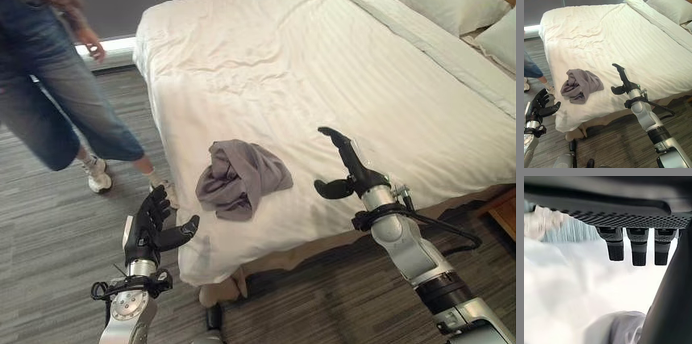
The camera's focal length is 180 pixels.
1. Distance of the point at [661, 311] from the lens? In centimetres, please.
Maybe 5.9 centimeters.
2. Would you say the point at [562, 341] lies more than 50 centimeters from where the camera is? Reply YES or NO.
NO
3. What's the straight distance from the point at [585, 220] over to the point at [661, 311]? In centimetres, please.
5.6 centimeters or so.
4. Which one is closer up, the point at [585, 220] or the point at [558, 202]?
The point at [558, 202] is nearer.
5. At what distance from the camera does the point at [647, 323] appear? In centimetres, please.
It's roughly 6.8 centimeters from the lens.
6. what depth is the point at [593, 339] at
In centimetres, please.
The depth is 21.2 centimeters.
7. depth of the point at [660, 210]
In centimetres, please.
The depth is 6.2 centimeters.
